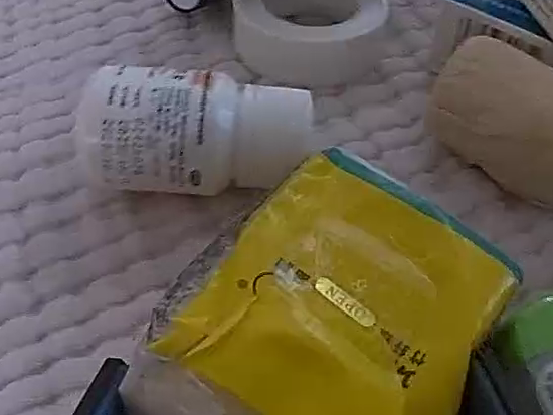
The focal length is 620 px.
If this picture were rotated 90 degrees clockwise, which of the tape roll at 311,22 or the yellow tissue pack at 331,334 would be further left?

the yellow tissue pack

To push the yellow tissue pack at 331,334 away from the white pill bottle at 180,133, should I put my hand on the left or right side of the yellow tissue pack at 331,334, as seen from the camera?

left

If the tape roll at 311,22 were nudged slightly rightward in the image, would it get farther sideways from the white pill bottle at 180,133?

yes

